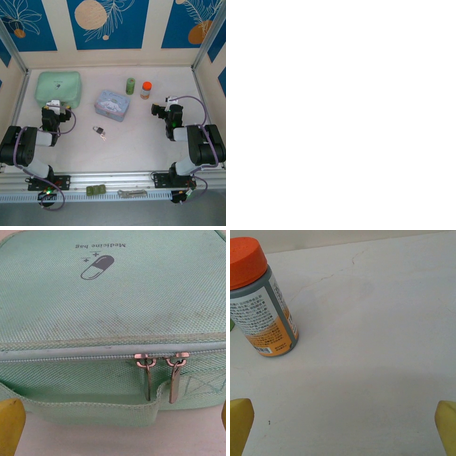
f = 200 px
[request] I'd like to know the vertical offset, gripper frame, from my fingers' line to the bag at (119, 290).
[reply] 3.8 centimeters up
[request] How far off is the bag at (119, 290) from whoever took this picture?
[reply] 14.9 centimeters
